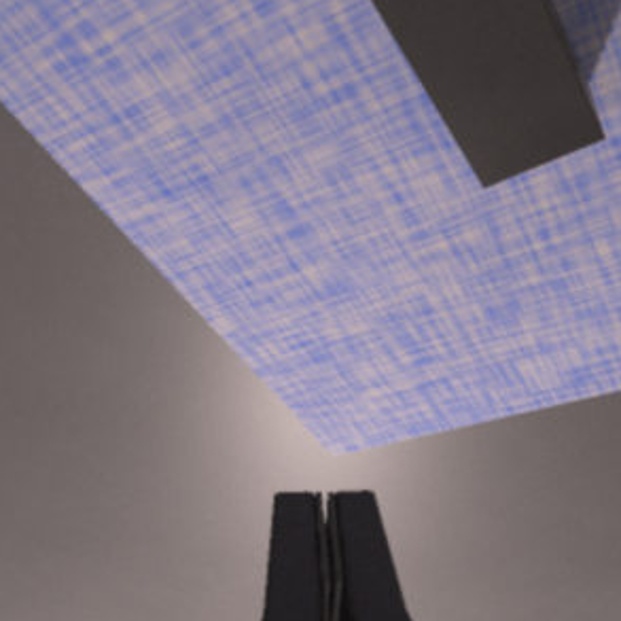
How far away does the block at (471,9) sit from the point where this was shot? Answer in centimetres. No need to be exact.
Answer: 19
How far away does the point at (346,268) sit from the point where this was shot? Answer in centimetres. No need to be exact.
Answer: 29
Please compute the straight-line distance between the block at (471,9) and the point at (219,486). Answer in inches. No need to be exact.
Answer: 11
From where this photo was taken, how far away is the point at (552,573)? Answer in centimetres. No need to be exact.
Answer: 47
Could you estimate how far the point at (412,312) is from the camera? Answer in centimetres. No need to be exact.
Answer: 30
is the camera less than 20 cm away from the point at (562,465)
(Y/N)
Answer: N
